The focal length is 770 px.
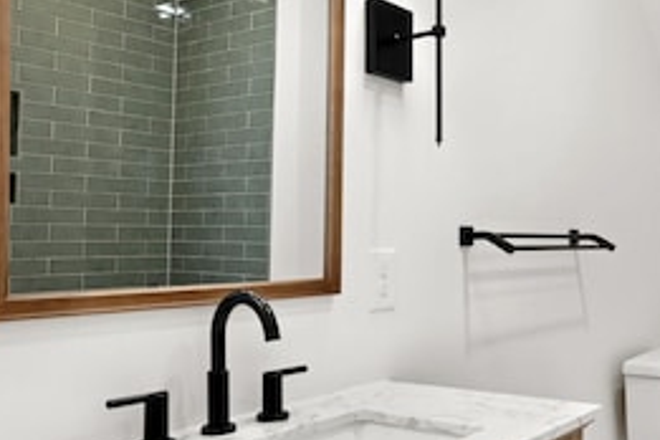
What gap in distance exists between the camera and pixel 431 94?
1751mm

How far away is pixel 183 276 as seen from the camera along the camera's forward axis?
1302mm

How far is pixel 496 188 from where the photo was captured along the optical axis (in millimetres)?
1939

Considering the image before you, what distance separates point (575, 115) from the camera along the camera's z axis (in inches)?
89.5

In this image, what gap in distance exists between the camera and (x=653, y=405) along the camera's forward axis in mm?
2322

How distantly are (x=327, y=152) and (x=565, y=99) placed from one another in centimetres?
102

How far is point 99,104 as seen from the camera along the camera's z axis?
1238mm

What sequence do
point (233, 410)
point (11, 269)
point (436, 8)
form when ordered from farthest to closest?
point (436, 8), point (233, 410), point (11, 269)

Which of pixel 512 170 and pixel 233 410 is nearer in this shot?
pixel 233 410

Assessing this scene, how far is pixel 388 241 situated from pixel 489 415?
489 mm

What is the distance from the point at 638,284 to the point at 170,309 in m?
1.94

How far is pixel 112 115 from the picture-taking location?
4.10ft

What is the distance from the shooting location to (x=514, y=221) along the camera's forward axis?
1.99 metres

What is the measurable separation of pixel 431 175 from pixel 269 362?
1.95 feet

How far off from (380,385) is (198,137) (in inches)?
23.7

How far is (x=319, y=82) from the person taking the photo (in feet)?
4.96

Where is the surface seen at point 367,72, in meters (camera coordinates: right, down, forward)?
(0.08, -0.30, 1.59)

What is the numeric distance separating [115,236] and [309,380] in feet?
1.47

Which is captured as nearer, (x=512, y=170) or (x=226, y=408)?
(x=226, y=408)

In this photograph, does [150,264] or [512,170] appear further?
[512,170]

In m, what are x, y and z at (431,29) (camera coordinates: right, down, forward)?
(0.23, -0.43, 1.73)

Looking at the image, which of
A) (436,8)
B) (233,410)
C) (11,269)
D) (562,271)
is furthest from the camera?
(562,271)

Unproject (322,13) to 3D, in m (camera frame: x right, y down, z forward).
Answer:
(-0.01, -0.39, 1.52)
